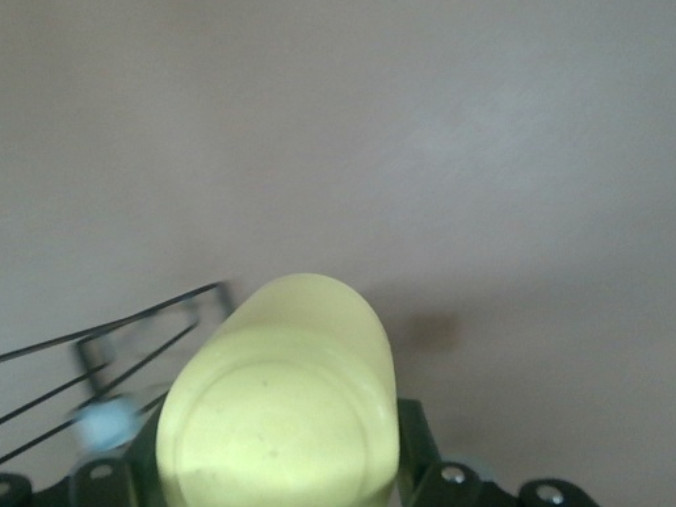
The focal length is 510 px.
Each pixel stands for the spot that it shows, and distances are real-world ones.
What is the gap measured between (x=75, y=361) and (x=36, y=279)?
0.238 ft

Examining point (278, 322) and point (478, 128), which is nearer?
point (278, 322)

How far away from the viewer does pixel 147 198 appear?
14.67 inches

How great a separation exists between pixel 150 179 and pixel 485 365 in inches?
10.59

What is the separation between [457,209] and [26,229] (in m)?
0.330

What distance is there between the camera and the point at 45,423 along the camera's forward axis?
1.322 ft

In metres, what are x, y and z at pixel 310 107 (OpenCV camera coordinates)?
(-0.019, -0.100, 0.344)

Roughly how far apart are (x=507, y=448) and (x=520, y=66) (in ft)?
0.799

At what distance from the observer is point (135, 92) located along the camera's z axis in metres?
0.369

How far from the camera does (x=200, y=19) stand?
0.355m

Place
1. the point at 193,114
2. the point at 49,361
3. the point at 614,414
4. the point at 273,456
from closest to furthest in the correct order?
1. the point at 273,456
2. the point at 614,414
3. the point at 193,114
4. the point at 49,361

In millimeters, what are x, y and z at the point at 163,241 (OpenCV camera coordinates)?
(-129, -9, 372)

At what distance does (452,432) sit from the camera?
0.339 m

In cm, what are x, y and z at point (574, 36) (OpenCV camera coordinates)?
(14.4, -13.3, 30.7)

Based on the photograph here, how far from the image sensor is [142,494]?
4.67 inches

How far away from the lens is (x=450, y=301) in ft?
1.094

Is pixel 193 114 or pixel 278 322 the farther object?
pixel 193 114

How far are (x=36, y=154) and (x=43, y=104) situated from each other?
3.9cm

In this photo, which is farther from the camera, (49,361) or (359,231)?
(49,361)

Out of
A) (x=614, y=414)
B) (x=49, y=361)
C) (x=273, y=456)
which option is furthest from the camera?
(x=49, y=361)

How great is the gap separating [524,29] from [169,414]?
0.305 m

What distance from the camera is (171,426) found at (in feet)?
0.389

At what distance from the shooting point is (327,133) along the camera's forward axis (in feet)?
1.123
